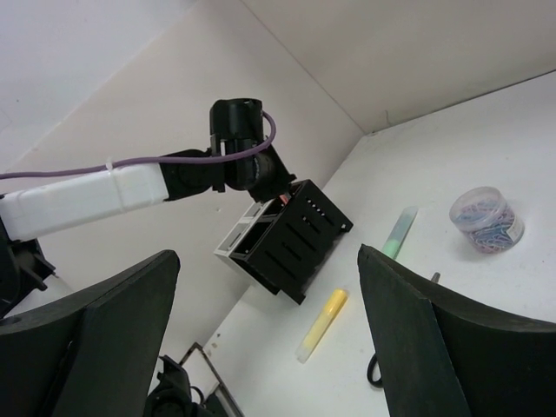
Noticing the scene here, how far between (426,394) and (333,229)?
567 mm

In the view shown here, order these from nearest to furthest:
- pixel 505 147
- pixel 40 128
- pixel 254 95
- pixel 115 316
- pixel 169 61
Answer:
pixel 115 316 < pixel 505 147 < pixel 40 128 < pixel 169 61 < pixel 254 95

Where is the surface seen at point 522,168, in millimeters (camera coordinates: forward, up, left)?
(442, 55, -317)

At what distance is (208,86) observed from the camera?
2.779 ft

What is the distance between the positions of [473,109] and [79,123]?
0.803 m

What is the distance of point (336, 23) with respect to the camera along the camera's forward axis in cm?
76.7

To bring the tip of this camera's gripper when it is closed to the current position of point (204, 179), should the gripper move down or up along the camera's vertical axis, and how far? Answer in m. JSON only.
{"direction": "up", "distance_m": 0.059}

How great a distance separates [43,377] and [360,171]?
0.791 m

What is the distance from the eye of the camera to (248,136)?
443 millimetres

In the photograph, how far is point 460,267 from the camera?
1.330 ft

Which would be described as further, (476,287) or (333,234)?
(333,234)

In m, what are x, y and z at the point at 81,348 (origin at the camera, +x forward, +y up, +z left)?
(0.077, -0.031, 0.045)

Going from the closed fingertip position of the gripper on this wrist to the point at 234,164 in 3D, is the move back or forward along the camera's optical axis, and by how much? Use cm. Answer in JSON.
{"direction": "forward", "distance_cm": 29.5}

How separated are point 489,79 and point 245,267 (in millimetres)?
590

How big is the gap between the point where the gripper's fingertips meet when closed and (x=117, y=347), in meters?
0.070

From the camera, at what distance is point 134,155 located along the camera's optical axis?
2.542 ft

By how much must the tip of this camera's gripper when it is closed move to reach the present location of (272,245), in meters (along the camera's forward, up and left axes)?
(0.432, -0.039, 0.007)

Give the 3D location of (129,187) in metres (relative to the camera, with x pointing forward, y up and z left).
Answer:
(0.404, 0.028, 0.177)

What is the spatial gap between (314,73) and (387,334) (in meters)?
0.940

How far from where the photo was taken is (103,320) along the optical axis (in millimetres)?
87

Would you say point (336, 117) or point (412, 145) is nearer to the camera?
point (412, 145)

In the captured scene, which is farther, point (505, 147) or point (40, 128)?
point (40, 128)

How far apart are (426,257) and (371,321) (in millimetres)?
369

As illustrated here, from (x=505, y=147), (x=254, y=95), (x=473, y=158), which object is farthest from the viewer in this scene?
(x=254, y=95)

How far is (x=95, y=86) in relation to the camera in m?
0.754

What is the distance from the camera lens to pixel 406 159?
693mm

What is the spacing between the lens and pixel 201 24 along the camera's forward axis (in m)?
0.849
